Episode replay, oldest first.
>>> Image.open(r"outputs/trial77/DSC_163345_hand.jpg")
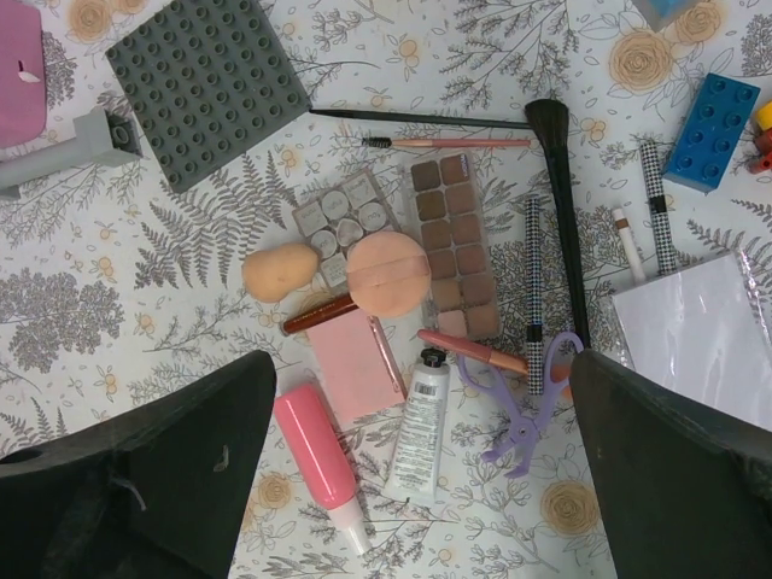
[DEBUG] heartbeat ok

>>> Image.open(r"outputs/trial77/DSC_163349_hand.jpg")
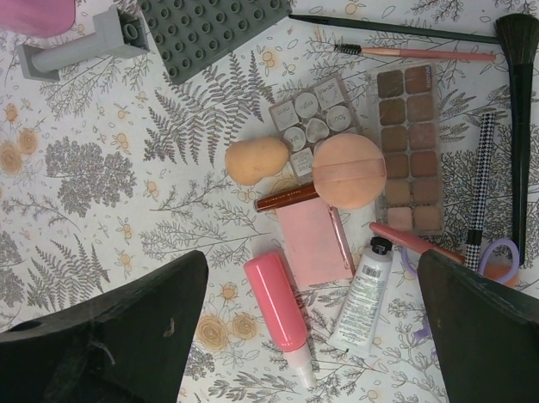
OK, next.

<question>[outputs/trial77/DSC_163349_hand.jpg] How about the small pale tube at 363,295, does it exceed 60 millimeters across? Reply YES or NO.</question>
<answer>NO</answer>
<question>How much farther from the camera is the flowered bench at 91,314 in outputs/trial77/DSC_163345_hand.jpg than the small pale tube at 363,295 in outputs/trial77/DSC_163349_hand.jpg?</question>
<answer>123 millimeters</answer>
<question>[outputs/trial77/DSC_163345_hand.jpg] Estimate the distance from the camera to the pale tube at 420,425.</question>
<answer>roughly 361 millimeters</answer>
